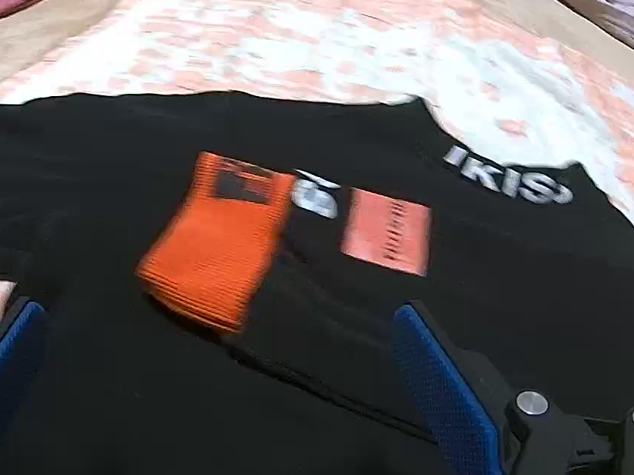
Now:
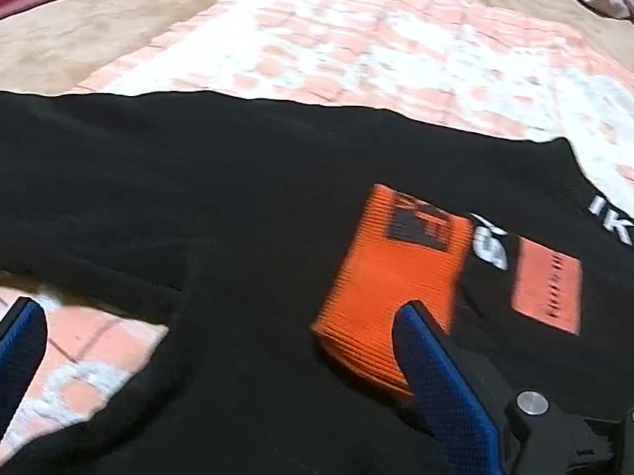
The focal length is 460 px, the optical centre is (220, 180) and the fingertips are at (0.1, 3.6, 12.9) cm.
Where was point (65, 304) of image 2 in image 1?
out of view
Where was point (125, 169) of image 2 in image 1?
[7, 163]
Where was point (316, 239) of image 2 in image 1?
[151, 203]
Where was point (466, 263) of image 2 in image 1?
[286, 213]
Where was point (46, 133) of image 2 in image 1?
out of view
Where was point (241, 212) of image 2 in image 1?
[92, 188]
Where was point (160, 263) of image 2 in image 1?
[25, 233]
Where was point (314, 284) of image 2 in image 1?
[145, 239]
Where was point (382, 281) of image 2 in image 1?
[203, 233]
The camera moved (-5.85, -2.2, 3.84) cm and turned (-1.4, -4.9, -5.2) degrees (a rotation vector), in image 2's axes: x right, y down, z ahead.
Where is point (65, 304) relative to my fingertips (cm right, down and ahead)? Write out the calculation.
Same point in image 1: out of view, so can't triangulate
Depth by eye ≈ 19.5 cm
Right of the camera ≈ -7.0 cm
Down from the camera ≈ 5.6 cm
From the fingertips = (right, down, depth) − fingertips = (-7.0, 5.6, 19.5) − (0.1, 3.6, 12.9) = (-7.1, 2.0, 6.6) cm
Between the fingers? no
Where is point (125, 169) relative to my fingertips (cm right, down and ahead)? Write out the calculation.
Same point in image 1: (7, 163)
Lens distortion: too large to triangulate
Depth by eye ≈ 23.6 cm
Right of the camera = (x − centre x) × depth / focal length = (125 − 220) × 23.6 / 460 = -4.9 cm
Down from the camera = (y − centre y) × depth / focal length = (169 − 180) × 23.6 / 460 = -0.6 cm
From the fingertips = (right, down, depth) − fingertips = (-4.9, -0.6, 23.6) − (0.1, 3.6, 12.9) = (-5.0, -4.2, 10.7) cm
Between the fingers? no
